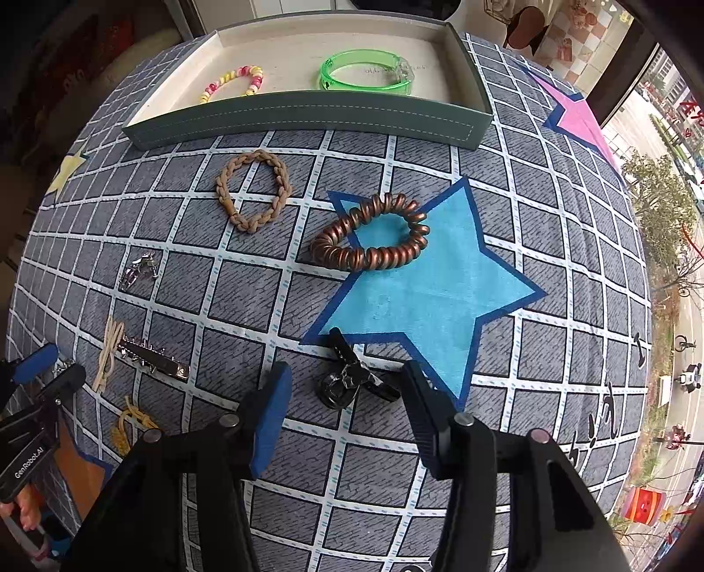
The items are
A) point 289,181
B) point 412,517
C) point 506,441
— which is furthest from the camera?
point 289,181

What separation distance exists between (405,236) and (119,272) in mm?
196

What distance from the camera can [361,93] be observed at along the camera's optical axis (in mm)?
126

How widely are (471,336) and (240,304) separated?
122mm

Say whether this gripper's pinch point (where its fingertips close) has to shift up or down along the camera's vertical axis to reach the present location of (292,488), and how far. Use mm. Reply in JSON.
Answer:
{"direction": "down", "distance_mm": 62}

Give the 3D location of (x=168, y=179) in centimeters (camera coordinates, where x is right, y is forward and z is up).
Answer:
(-13.4, 16.0, 9.2)

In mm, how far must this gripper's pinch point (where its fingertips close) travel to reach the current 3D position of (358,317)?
29

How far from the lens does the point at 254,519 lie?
0.362 ft

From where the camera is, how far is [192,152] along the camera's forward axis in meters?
0.165

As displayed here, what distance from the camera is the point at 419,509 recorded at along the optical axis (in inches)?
4.31

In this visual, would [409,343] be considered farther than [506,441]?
Yes

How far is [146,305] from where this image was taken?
139mm

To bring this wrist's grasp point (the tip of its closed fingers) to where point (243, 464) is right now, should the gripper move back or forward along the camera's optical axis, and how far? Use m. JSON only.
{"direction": "back", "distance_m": 0.068}

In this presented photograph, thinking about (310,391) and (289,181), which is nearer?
(310,391)

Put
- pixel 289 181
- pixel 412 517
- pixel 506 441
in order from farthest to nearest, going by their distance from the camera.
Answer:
pixel 289 181, pixel 412 517, pixel 506 441

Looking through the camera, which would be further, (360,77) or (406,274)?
(360,77)

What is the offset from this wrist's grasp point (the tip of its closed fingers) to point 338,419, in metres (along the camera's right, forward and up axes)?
(-0.004, -0.006, -0.022)

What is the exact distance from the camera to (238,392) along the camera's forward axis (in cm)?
12.7

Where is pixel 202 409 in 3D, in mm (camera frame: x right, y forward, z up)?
(-78, 125, -60)

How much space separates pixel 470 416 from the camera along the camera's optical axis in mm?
74

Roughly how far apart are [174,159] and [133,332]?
0.138 meters

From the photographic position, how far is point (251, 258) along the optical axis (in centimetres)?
14.2

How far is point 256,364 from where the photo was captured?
13.0 cm

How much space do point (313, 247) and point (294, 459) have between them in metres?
0.106

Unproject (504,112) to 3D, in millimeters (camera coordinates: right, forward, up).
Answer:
(142, 166, 167)

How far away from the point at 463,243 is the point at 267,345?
120mm

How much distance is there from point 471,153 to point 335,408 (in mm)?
182
